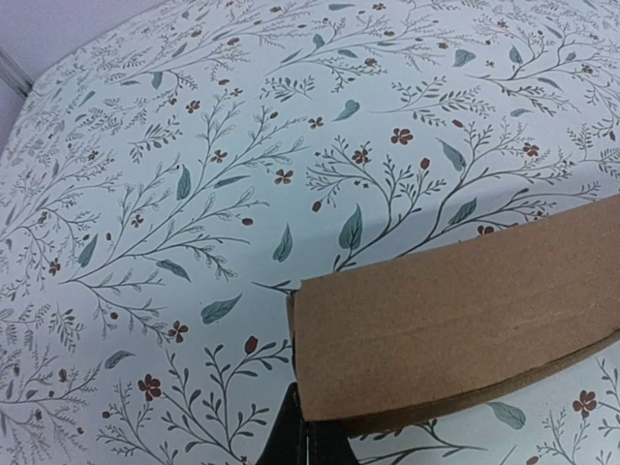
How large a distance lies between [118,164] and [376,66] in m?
0.262

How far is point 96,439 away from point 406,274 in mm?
254

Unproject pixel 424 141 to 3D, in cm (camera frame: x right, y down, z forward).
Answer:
(8.7, -6.4, 22.9)

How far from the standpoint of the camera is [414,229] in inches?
8.03

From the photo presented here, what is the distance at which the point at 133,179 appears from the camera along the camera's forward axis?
0.891 feet

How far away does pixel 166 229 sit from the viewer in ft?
0.791

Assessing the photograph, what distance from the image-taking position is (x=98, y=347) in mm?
211

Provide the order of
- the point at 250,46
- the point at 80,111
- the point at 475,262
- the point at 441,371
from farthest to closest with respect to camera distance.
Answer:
the point at 80,111 > the point at 250,46 > the point at 475,262 > the point at 441,371

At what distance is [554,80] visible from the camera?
0.760 ft

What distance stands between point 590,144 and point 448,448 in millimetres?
256

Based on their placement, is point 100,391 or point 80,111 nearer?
point 100,391

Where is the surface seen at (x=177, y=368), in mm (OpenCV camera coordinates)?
(-86, 94, 195)

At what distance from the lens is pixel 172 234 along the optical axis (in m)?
0.237

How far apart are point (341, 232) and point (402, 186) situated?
2.08 inches

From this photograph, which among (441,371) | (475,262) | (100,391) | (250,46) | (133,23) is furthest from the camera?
(133,23)

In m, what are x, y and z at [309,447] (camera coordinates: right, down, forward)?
(0.001, 0.050, 0.064)

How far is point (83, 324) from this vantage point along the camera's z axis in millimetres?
222

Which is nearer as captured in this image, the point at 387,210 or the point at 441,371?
the point at 441,371

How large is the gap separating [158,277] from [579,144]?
35.1cm

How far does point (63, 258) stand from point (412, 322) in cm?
31.0

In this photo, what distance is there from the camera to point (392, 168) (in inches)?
8.83

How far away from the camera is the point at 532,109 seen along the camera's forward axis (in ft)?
0.732

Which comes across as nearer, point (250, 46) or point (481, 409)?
point (481, 409)
